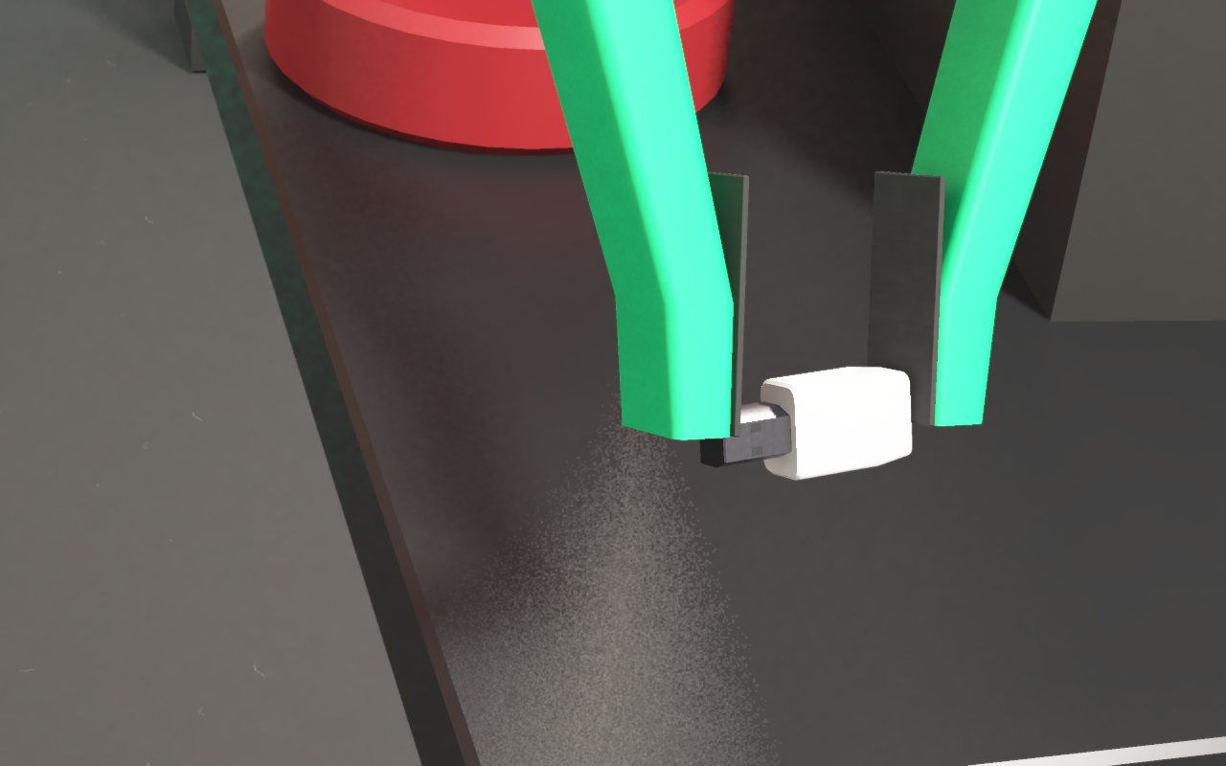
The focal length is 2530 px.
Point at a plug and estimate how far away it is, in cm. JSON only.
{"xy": [821, 424], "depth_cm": 38.1}
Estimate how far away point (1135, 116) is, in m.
0.561
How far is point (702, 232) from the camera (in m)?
0.362
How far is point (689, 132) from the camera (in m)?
0.359
